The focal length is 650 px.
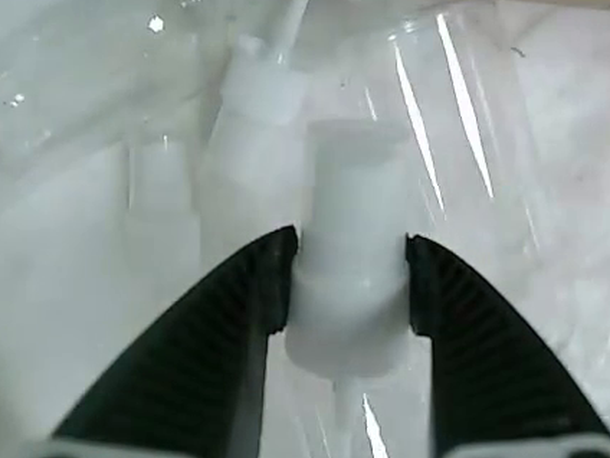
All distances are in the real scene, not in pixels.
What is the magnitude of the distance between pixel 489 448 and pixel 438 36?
129mm

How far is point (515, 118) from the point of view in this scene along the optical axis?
0.178 m

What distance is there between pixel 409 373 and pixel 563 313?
50 mm

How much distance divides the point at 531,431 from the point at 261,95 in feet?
0.437

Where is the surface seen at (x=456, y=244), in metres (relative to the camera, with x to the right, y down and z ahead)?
(0.045, 0.005, 0.190)

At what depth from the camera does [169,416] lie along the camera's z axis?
9.0 centimetres

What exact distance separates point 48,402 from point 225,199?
9.6 cm

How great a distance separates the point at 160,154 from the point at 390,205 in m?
0.098

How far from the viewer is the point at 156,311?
218mm

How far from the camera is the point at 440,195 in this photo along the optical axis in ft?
0.614

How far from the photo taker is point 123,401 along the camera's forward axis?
0.307ft

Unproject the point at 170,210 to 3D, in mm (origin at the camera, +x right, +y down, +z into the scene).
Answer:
(-42, -6, 209)

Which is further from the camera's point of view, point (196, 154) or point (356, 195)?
point (196, 154)

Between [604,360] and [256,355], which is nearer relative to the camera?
[256,355]

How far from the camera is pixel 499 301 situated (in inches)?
4.51

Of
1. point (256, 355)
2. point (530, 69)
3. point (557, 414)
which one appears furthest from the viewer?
point (530, 69)

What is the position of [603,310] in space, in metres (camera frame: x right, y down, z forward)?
(0.088, 0.024, 0.185)

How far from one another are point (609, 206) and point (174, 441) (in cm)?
14.2

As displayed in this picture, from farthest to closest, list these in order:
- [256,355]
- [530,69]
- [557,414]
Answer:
[530,69]
[256,355]
[557,414]

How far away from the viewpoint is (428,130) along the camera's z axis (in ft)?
0.604

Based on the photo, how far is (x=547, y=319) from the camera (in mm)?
190

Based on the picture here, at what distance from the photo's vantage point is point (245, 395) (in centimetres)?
9.8

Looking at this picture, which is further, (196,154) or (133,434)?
(196,154)
